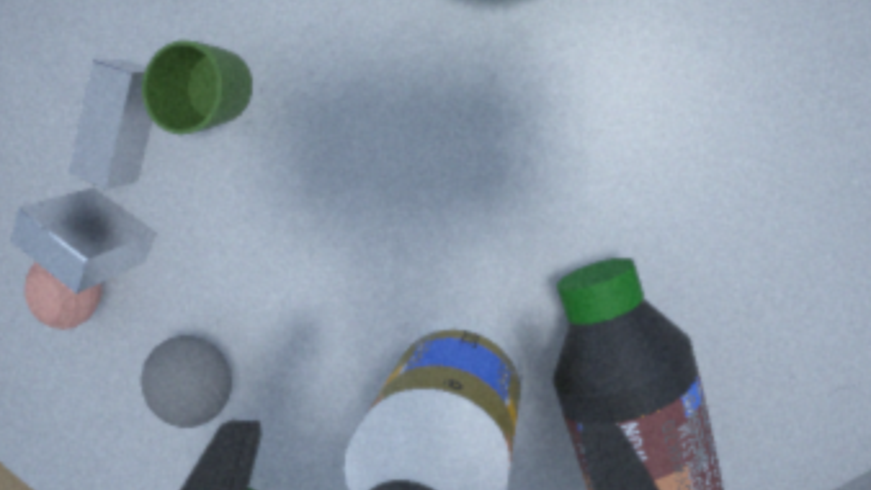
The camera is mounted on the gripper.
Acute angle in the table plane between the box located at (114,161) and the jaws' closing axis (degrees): 70 deg
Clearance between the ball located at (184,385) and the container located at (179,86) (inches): 3.6 in
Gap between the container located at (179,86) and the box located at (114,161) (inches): 0.4 in
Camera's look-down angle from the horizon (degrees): 74 deg
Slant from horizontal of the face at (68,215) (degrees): 90 deg
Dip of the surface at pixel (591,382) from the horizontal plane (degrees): 42 deg
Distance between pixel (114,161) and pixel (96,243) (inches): 1.5 in
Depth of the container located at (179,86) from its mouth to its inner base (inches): 1.2 in
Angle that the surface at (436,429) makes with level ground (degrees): 61 deg
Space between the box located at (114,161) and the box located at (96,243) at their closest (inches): 0.5 in
